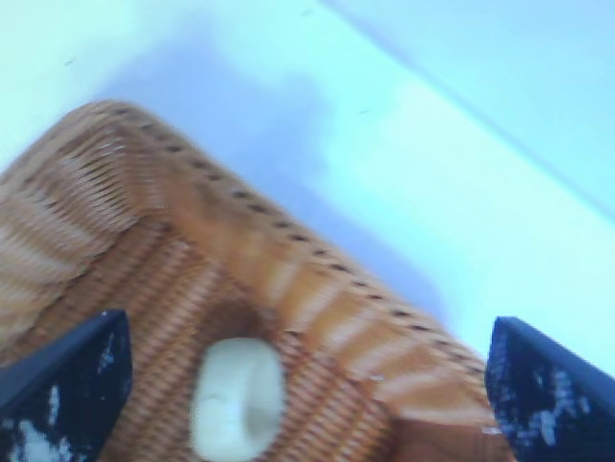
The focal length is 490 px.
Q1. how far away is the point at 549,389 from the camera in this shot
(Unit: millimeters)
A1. Roughly 96 mm.

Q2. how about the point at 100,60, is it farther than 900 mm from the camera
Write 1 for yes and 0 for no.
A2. 0

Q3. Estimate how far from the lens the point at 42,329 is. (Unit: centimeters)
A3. Roughly 32.4 cm.

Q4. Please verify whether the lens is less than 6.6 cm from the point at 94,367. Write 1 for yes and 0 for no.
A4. 0

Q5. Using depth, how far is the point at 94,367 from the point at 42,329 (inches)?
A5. Roughly 10.3 in.

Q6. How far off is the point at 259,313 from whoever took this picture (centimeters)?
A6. Roughly 34.3 cm.

